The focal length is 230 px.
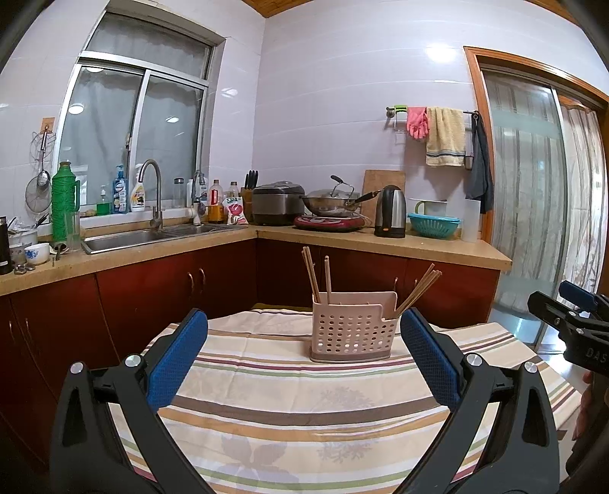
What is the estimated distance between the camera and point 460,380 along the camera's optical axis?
0.06 metres

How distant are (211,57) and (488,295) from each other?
7.681 feet

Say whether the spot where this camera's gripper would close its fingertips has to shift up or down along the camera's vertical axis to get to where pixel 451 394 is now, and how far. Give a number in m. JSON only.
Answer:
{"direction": "down", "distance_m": 0.018}

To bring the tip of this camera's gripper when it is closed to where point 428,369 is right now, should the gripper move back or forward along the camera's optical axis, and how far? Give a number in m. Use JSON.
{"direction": "back", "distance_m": 0.051}

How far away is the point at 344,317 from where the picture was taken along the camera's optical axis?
43.7cm

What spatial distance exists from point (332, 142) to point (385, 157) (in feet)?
1.24

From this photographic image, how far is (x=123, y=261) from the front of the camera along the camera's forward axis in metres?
0.56

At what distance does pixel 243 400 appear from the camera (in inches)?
13.29

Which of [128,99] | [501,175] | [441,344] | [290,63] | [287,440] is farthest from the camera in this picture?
[290,63]

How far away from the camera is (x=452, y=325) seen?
740 mm

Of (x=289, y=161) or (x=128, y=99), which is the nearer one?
(x=128, y=99)

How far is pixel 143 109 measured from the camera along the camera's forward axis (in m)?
1.08

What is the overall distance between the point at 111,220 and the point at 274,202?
91.1 centimetres

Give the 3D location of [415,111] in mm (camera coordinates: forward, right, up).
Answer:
(1066, 620, 758)

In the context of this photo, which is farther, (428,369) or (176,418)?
(176,418)

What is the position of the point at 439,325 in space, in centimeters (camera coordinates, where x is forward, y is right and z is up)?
(76.7, 52.2, -31.2)

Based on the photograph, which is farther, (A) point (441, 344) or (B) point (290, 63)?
(B) point (290, 63)

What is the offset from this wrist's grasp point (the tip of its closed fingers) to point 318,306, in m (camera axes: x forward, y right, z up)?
(0.305, 0.024, -0.080)

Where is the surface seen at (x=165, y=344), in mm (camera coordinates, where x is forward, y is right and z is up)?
(77, -57, -40)

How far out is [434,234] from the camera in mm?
1011

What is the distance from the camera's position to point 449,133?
3.266ft

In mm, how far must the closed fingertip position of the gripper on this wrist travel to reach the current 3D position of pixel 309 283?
912

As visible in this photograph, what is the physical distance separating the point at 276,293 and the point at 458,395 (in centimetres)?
112.5

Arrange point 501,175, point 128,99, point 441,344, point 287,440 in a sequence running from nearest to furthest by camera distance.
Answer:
point 441,344, point 287,440, point 128,99, point 501,175

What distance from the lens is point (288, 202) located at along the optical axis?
4.127 ft

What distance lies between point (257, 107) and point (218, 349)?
1.91 metres

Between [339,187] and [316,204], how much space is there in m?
0.15
